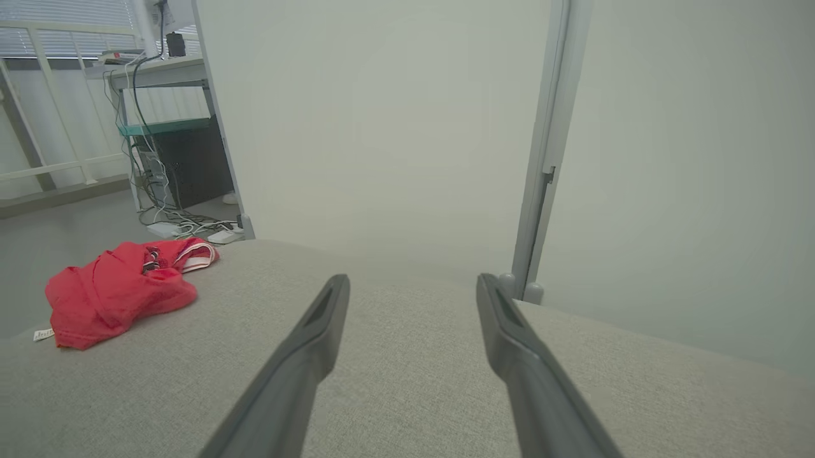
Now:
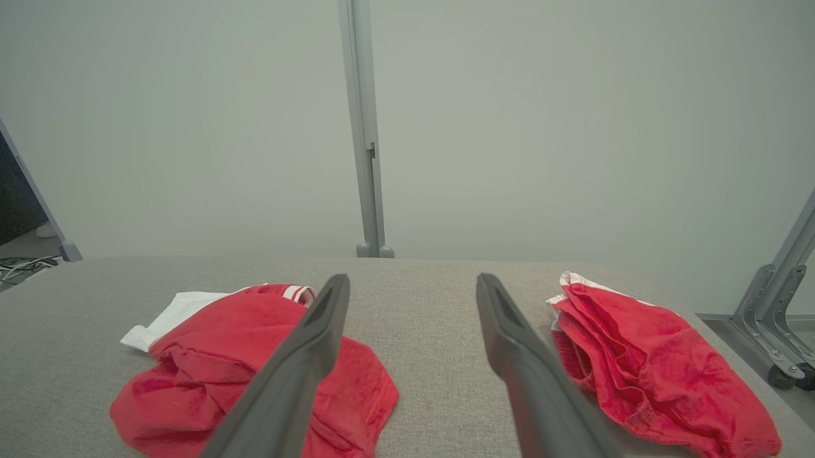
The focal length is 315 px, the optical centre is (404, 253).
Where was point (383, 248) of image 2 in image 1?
[532, 285]
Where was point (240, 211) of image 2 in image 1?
[390, 216]
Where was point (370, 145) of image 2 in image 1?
[550, 169]
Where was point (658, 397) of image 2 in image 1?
out of view
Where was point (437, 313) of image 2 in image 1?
[656, 430]
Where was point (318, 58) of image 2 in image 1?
[511, 68]
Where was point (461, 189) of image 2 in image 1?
[658, 238]
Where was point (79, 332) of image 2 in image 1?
[249, 323]
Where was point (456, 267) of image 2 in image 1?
[665, 354]
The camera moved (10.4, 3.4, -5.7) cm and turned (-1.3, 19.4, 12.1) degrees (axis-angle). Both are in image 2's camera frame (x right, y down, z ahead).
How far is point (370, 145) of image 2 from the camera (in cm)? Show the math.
In image 1: (550, 169)
Lens distortion: small
Without the rotation = (550, 169) rotated by (1.3, -19.4, -12.1) degrees = (416, 152)
Parallax in x = 416 − 370 = 46 px
Pixels from centre = 416 − 404 = 12 px
Depth = (focal length × move right − pixels from centre × move ahead) / parallax = (315 × 10.4 − 12 × (-5.7)) / 46 = (3276 − (-68.4)) / 46 = 3344.4 / 46 = 72.7 cm
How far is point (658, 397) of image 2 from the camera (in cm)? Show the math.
In image 1: out of view, so can't triangulate
Estimated depth ≈ 22.9 cm
